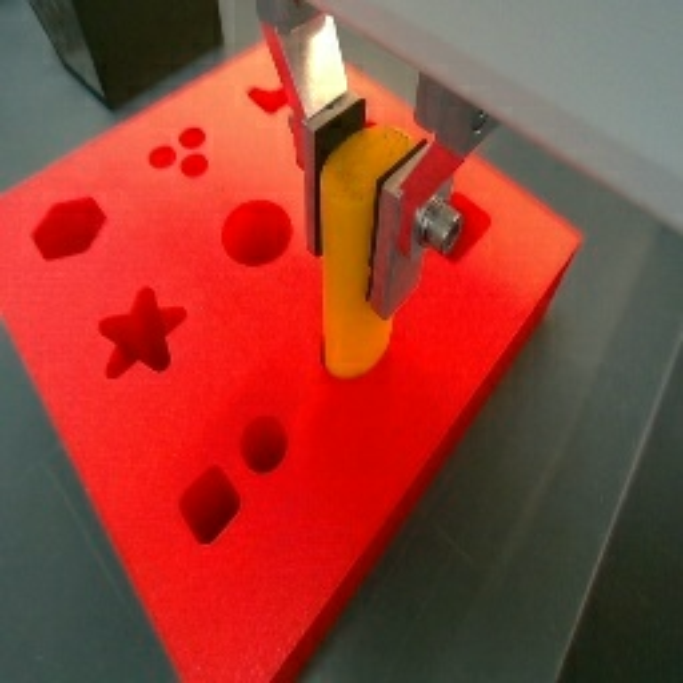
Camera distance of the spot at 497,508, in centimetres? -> around 20.1 cm
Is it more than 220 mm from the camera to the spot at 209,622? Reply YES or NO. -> NO
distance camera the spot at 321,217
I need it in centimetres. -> around 13.5 cm
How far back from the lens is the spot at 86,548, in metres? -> around 0.189 m
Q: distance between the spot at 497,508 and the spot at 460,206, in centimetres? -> around 12.0 cm
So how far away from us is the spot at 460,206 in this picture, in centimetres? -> around 22.9 cm
